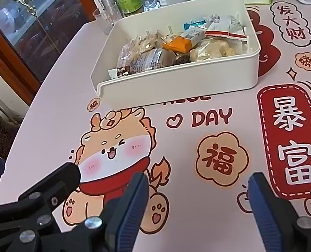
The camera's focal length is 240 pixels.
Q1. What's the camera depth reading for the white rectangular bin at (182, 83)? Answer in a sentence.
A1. The white rectangular bin at (182, 83) is at a depth of 15.6 inches.

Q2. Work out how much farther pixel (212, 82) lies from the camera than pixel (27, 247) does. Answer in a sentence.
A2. The depth gap between pixel (27, 247) and the farther pixel (212, 82) is 12.6 inches.

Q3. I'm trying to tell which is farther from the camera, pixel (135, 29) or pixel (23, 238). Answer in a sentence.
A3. From the camera's viewpoint, the farther of pixel (135, 29) and pixel (23, 238) is pixel (135, 29).

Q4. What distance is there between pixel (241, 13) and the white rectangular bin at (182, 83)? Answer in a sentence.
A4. Between pixel (241, 13) and the white rectangular bin at (182, 83), the distance is 9.2 inches.

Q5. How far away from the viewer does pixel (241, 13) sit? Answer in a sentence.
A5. Pixel (241, 13) lies at roughly 17.9 inches from the camera.

